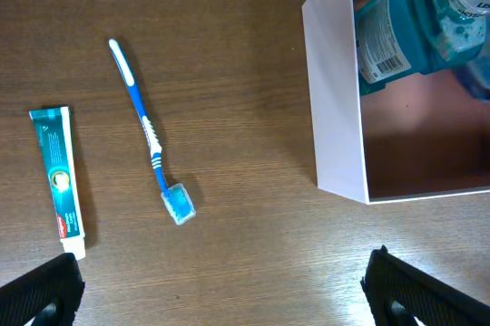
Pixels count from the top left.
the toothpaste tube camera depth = 0.276 m
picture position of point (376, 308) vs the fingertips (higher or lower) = lower
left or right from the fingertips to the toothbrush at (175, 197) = left
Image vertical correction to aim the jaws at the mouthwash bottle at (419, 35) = up
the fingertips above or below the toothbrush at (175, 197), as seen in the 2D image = below
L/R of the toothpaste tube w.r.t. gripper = left
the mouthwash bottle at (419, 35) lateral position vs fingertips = right by 0.128 m
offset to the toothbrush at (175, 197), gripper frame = left by 0.048 m, down by 0.086 m, forward by 0.175 m
